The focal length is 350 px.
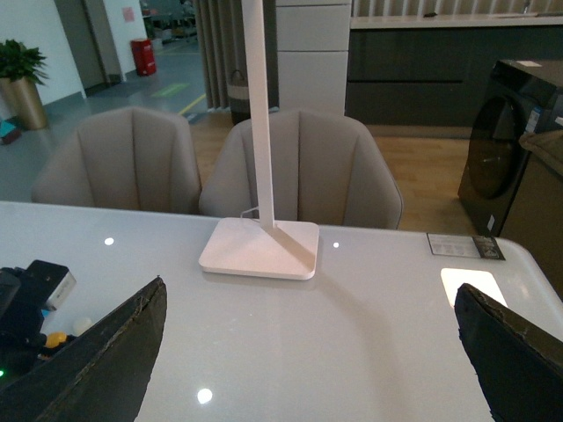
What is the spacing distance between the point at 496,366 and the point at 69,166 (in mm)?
1139

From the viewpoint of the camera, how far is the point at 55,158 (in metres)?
0.989

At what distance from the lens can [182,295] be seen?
618 millimetres

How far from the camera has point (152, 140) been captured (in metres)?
0.989

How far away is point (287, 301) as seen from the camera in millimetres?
604

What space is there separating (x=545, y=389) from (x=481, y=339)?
18mm

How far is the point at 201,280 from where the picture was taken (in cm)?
65.2

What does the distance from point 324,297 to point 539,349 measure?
1.798 ft

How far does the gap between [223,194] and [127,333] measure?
0.827 meters

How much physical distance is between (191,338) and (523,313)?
1.767 ft

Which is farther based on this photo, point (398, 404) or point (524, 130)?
point (524, 130)

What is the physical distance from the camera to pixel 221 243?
0.710 metres

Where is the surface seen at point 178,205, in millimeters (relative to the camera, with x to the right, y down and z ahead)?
(-294, -28, 994)

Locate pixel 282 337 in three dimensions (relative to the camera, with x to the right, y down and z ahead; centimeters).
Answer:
(0.2, 18.9, 54.2)

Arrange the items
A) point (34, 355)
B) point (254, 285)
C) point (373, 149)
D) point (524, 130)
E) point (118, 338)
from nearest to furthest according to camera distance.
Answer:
point (118, 338) → point (34, 355) → point (254, 285) → point (373, 149) → point (524, 130)

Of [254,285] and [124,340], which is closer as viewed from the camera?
[124,340]

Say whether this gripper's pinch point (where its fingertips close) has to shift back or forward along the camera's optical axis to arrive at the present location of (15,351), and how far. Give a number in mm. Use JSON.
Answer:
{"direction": "forward", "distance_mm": 244}

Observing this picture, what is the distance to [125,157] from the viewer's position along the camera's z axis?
3.351 ft

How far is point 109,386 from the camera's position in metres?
0.072

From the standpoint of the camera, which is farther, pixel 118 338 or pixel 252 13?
pixel 252 13

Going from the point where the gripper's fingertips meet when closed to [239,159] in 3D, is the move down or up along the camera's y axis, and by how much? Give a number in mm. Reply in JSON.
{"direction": "up", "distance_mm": 168}

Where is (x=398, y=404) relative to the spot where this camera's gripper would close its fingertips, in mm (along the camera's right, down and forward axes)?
(143, 224, 350)

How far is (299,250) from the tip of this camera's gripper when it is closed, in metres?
0.587

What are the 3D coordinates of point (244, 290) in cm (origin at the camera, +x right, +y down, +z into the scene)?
(-6.6, 13.5, 62.6)

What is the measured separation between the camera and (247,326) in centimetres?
56.0

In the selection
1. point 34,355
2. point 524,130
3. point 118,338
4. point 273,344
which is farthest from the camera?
point 524,130

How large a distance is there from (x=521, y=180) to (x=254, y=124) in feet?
4.977
